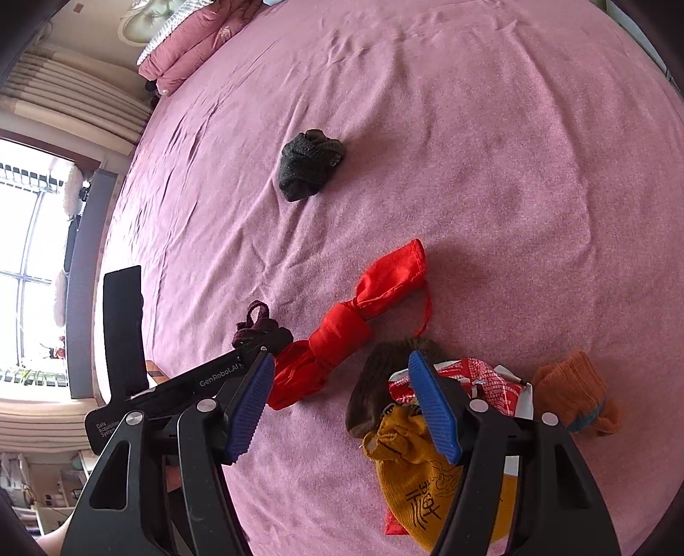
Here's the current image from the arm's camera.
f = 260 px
- How far back from the lens is pixel 297,286? Roughly is fine. Tell me briefly.
- Approximately 25 cm.
- Of pixel 375,125 and pixel 225,87, which one is farther from the camera? Answer in a sentence.
- Pixel 225,87 is further.
- What's the extra depth of pixel 257,217 beyond pixel 434,284? Roughly is fine. Tell me briefly.
- 11 cm behind.
- Let me know the depth of pixel 206,224. Roughly is fine. Tell me briefly.
- Roughly 36 cm from the viewpoint.
- What's the range from the camera to pixel 181,176? Roughly is fine. Answer in a sentence.
- The depth is 46 cm.
- Measure pixel 181,176 to pixel 206,224, straight line. Roughly is fine. Answer in a sentence.
- My estimate is 22 cm.
